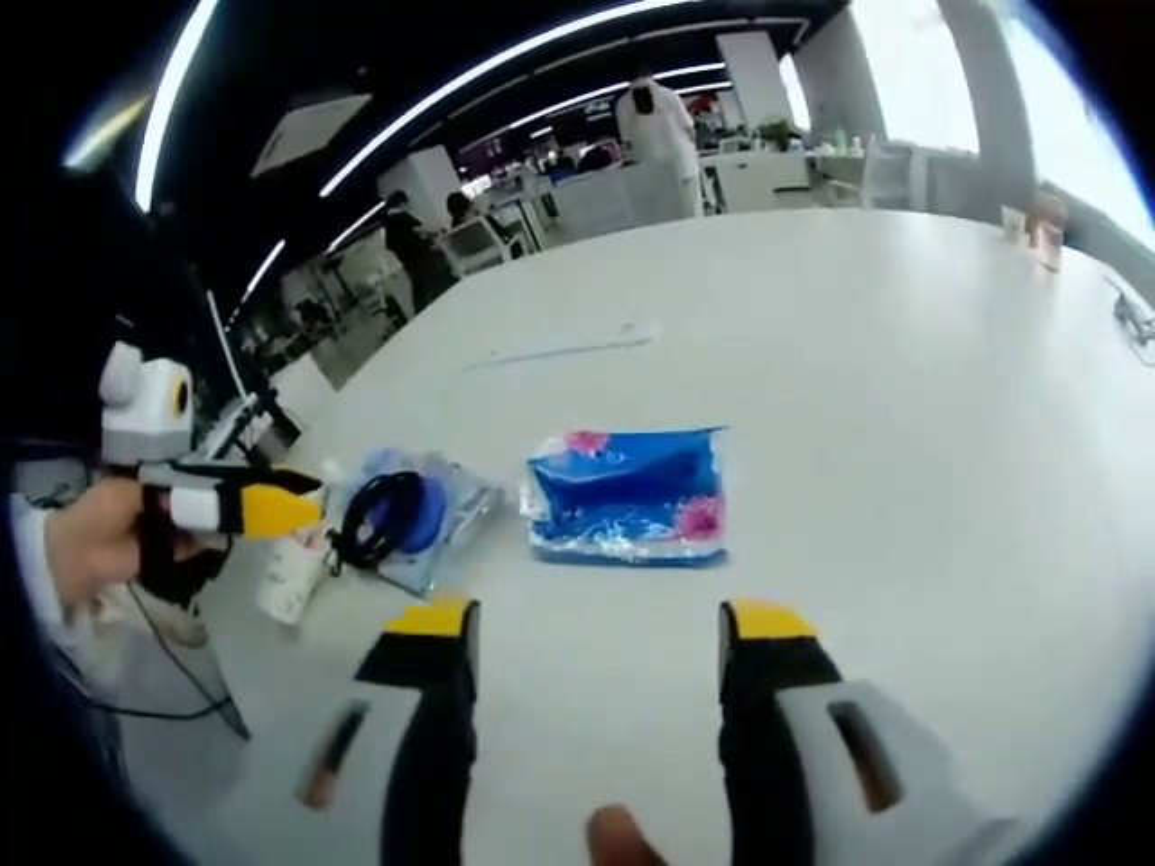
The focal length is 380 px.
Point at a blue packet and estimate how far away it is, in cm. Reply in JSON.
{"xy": [607, 497], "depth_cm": 24.9}
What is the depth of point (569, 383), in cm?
39.8
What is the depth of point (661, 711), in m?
0.151
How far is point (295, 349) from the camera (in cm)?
405.6
